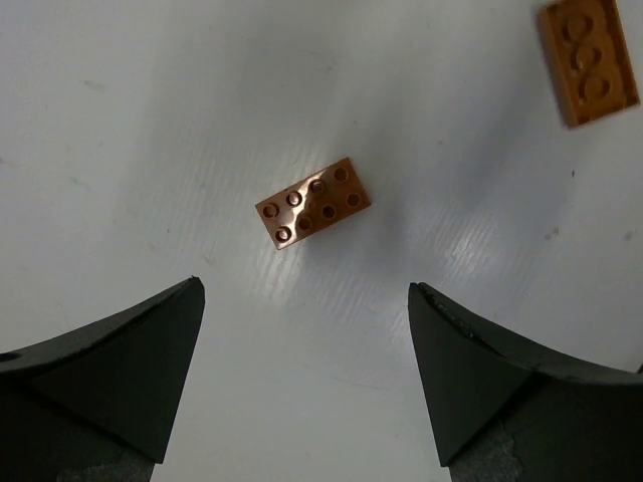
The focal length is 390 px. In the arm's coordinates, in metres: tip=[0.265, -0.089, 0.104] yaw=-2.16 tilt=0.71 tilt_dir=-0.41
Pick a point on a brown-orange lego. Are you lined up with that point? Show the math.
Brown-orange lego: at (332, 195)
Where the gripper would land if it went straight down: (336, 243)
Offset right in the picture ≈ -0.002 m
Offset up in the picture ≈ 0.030 m
Picture right, in the arm's axes = (cos(yaw), sin(yaw)) = (cos(-2.16), sin(-2.16)) = (-0.556, -0.831)
Picture up, in the arm's axes = (-sin(yaw), cos(yaw)) = (0.831, -0.556)
Move = offset right × picture right + offset up × picture up = -0.002 × (-0.556, -0.831) + 0.030 × (0.831, -0.556) = (0.026, -0.015) m
New position = tip + move = (0.265, -0.089) + (0.026, -0.015) = (0.291, -0.104) m
Length of the move = √(0.026² + (-0.015)²) = 0.030 m
Lined up (within 0.02 m)? 0.030 ≥ 0.02, so no
